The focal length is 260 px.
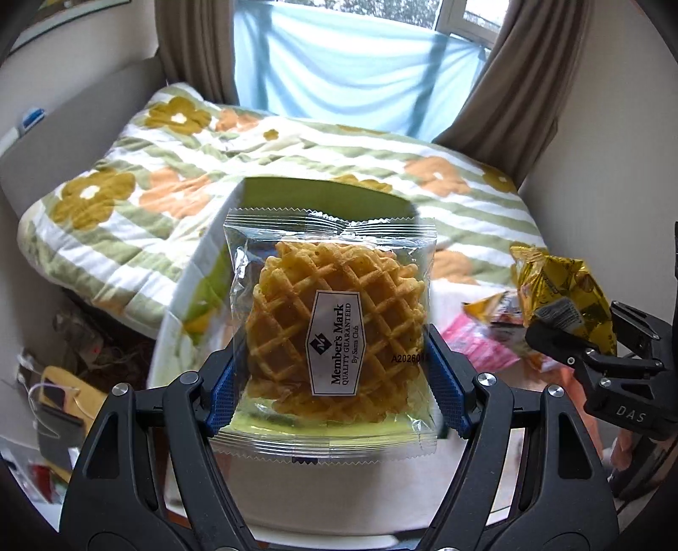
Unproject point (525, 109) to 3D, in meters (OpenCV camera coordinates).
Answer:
(0.957, -0.777, 0.911)

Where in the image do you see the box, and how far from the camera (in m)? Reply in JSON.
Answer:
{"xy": [297, 195], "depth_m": 0.358}

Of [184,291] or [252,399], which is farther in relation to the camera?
[184,291]

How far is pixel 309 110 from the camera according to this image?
129.6 centimetres

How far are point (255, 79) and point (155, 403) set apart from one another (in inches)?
61.94

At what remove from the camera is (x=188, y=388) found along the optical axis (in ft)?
0.219

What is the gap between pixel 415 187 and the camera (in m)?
0.892

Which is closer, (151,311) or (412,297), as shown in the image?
(412,297)

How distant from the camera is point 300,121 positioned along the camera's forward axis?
101.5cm

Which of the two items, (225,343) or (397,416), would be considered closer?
(397,416)

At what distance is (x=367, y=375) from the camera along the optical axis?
0.318ft

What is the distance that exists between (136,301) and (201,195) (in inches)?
15.54

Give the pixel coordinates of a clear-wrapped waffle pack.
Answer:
(330, 339)

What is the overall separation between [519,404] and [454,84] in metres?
1.532

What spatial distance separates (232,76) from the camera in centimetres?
106.3

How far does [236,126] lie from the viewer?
0.974 metres

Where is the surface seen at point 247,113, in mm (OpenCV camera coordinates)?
(-444, -718, 1071)

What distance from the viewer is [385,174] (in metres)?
0.912

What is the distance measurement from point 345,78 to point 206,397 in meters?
1.471
